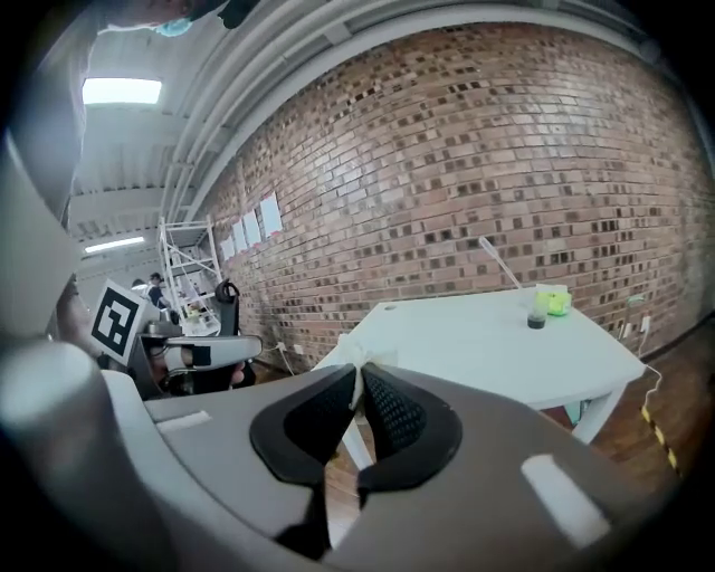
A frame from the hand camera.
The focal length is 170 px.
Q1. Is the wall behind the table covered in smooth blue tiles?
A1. No, the wall behind the table is made of brownish-red bricks.

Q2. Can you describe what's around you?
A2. I'm in a room with a long brick wall, a wooden-looking floor and a white ceiling with bright lights and pipes. A white table stands against the wall with a few small items on it, including something bright yellow-green. To the left there's a black-and-white square marker, and farther back are a white metal frame and some papers on the wall.

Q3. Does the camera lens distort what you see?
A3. Yes, it's a wide fisheye view that bends straight lines and leaves the corners dark.

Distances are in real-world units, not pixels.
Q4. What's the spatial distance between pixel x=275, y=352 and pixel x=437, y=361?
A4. 65.8 in

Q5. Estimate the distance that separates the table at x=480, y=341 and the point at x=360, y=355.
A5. 16.9 in

